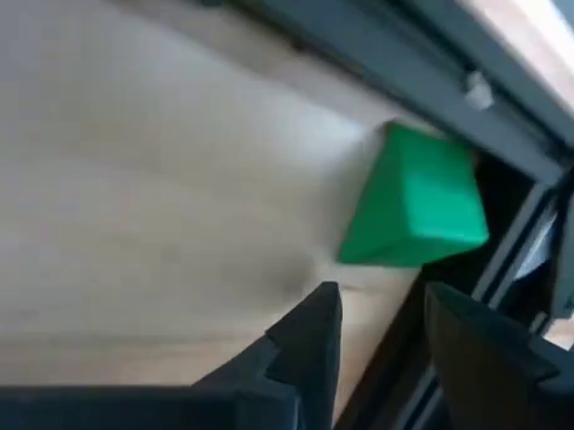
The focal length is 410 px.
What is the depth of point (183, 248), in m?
0.090
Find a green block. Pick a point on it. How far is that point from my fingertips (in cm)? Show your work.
Where the fingertips would meet: at (389, 300), depth ≈ 10.9 cm
Green block: at (420, 219), depth ≈ 10.5 cm
Ahead = object depth - fingertip depth = 10.5 - 10.9 = -0.4 cm
Right of the fingertips ≈ 0.8 cm
Down from the fingertips ≈ -2.1 cm
Straight-line distance = sqrt(ahead^2 + right^2 + down^2) = sqrt((-0.4)^2 + 0.8^2 + (-2.1)^2) = 2.3 cm
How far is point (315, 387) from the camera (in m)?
0.076
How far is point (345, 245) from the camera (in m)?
0.118
